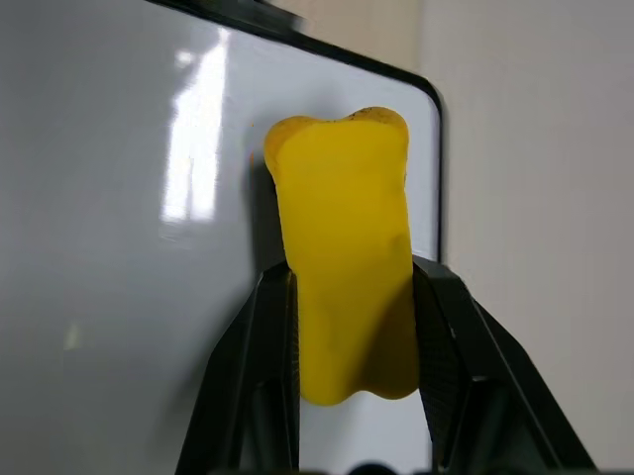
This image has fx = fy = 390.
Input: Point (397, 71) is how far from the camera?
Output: Point (397, 71) is at a depth of 13.1 cm.
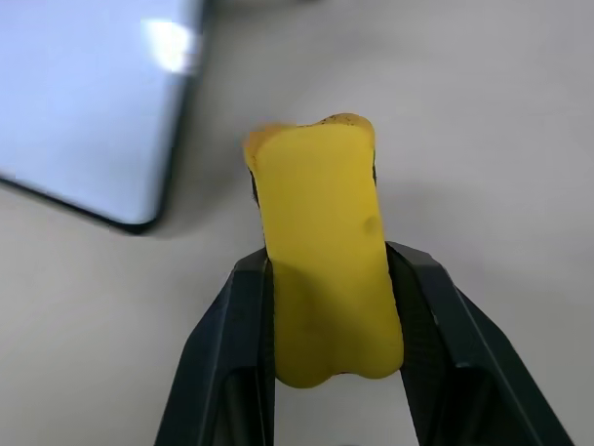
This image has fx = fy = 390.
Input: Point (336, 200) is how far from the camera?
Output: Point (336, 200) is at a depth of 8.6 cm.
